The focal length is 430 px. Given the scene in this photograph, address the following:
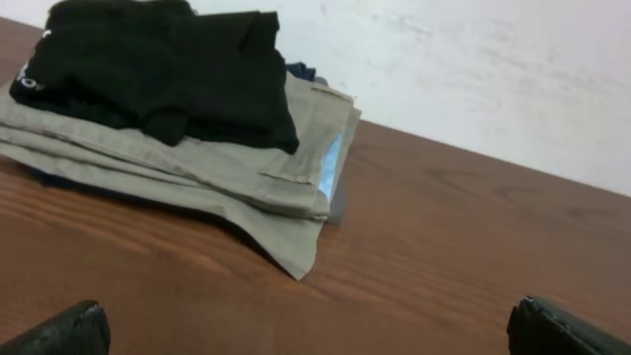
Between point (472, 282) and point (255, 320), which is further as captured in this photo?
point (472, 282)

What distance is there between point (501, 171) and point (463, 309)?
1.024 ft

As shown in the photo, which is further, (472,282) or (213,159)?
(472,282)

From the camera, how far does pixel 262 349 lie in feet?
0.89

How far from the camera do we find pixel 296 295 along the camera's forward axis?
0.32 meters

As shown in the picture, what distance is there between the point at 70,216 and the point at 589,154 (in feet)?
2.18

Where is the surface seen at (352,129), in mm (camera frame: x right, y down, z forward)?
(39, -50, 446)

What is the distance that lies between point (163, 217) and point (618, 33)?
575mm

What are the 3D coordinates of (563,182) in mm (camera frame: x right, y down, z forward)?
(370, 7, 638)

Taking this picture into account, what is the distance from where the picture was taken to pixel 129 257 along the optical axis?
0.30m

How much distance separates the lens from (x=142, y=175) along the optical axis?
313mm

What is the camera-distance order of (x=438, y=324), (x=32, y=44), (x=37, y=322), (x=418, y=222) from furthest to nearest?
1. (x=32, y=44)
2. (x=418, y=222)
3. (x=438, y=324)
4. (x=37, y=322)

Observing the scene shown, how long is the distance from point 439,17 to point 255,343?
441 millimetres

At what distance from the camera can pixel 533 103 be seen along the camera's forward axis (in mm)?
583

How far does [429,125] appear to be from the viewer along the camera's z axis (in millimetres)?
610

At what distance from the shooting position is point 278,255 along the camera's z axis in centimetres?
31.7

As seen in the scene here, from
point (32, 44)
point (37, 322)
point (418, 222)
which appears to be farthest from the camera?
point (32, 44)

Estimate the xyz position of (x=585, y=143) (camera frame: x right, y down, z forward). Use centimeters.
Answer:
(39.0, -4.9, 61.4)

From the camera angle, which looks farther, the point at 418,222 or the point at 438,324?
the point at 418,222

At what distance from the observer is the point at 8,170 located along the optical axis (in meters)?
0.34

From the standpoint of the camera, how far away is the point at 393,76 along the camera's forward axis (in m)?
0.57

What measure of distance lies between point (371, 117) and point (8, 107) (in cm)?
43.2

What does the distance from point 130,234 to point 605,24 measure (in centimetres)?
58.7
